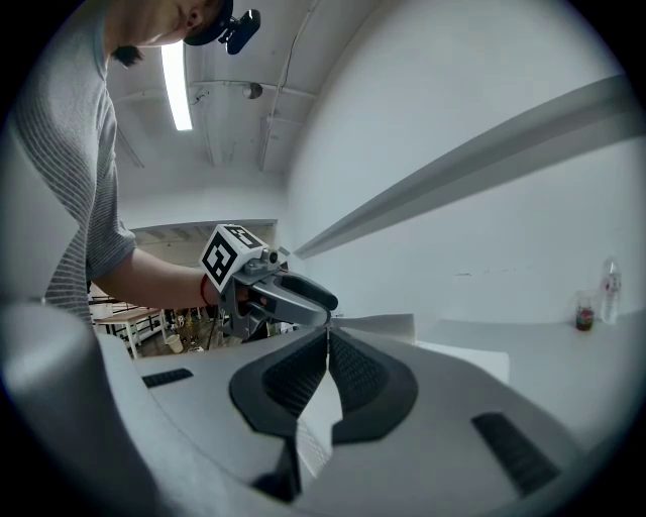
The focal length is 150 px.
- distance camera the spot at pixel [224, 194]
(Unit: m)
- 2.34 m.
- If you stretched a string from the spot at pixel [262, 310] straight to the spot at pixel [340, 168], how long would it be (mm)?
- 1265 mm.
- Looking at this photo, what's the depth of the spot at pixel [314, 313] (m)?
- 0.17 m.
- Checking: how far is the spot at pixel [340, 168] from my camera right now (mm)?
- 1149 mm.
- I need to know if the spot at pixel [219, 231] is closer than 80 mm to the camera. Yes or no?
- No.
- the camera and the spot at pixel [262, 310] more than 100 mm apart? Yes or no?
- Yes.
